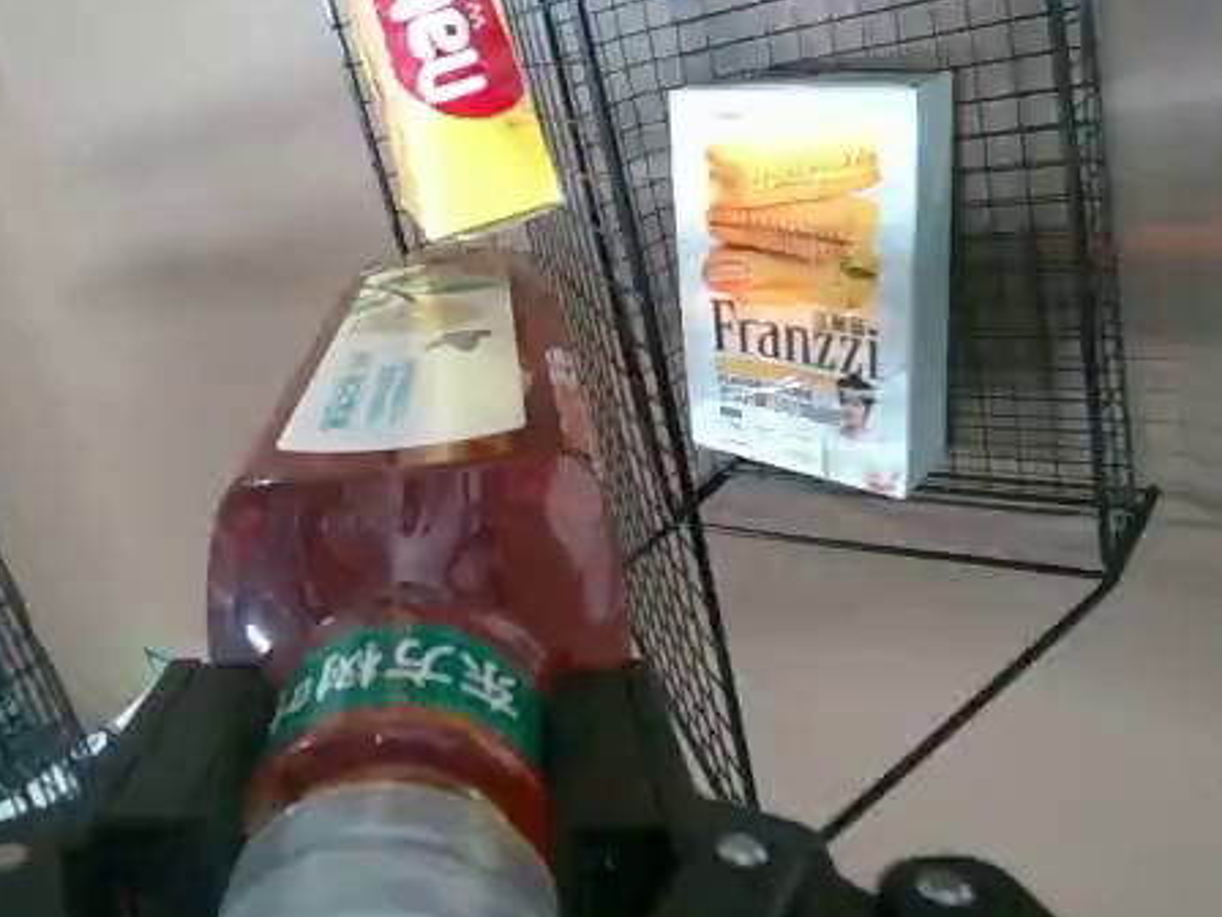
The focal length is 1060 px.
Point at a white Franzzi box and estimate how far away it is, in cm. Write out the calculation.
Pixel: (819, 271)
Edge pixels: (810, 80), (810, 476)
Span in the image = 476 - 80 = 396 px
True span ≈ 15.8 cm
Depth = focal length × true span / span in the image = 1060 × 15.8 / 396 = 42.3 cm
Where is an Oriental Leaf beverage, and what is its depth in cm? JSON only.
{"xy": [415, 500], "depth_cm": 15.0}
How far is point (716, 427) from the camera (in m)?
0.458
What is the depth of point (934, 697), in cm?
49.6
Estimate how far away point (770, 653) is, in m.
0.554
